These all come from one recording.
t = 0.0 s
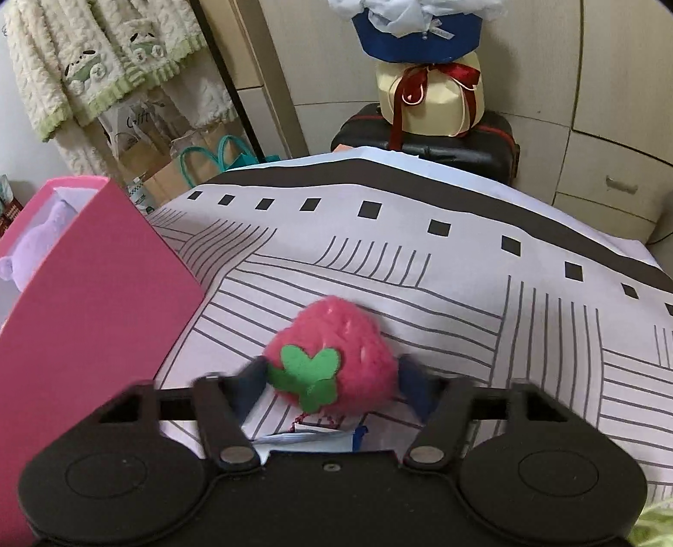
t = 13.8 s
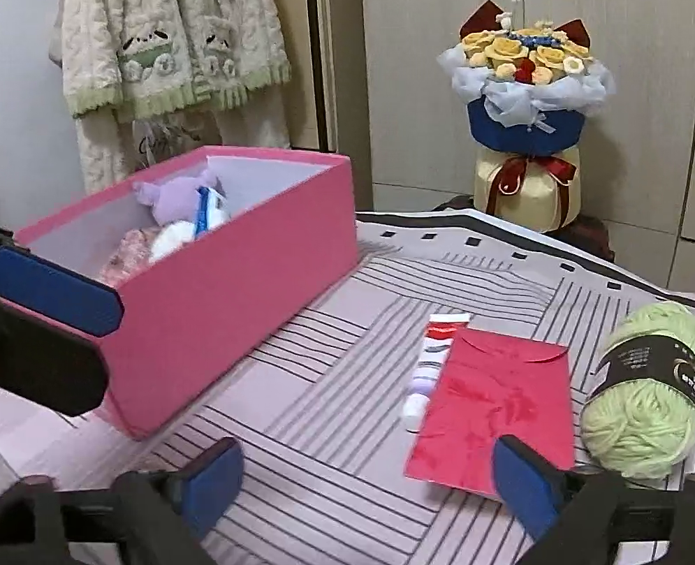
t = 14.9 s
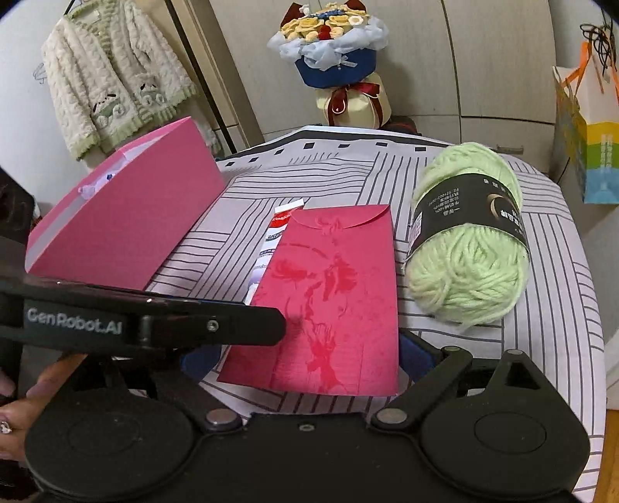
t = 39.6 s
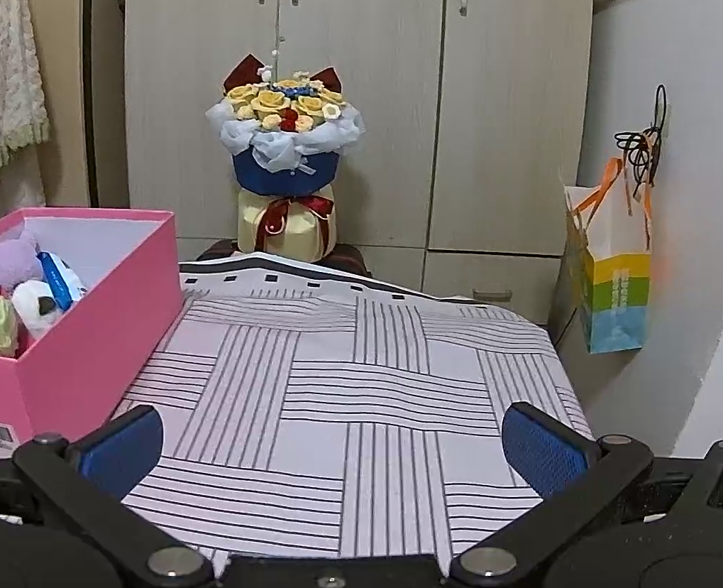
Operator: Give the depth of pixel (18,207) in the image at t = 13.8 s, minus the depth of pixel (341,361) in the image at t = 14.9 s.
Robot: 131.5 cm
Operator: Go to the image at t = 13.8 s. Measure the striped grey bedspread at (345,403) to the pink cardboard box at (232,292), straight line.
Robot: 11.4 cm
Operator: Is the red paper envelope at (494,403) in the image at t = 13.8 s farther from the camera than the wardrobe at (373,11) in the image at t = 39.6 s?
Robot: Nope
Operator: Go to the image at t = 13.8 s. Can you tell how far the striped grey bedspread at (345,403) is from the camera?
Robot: 35.3 cm
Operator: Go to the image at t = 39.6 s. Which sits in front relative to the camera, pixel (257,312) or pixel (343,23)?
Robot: Pixel (257,312)
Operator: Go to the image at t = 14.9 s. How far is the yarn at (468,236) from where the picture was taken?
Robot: 12.0 cm
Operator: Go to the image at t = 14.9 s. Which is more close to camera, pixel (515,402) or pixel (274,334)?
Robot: Pixel (515,402)
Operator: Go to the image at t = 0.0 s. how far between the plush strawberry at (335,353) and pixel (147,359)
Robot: 13.2 cm
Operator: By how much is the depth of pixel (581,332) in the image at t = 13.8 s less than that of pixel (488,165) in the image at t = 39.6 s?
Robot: 75.8 cm
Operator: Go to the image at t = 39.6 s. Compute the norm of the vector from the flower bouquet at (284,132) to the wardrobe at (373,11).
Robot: 39.8 cm
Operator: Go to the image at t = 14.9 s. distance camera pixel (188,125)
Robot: 29.4 cm
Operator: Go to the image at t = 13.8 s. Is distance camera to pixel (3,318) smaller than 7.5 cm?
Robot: Nope
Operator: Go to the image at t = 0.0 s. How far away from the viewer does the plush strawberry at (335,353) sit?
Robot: 13.3 cm
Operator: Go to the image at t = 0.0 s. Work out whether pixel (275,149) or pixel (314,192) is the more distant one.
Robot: Pixel (275,149)
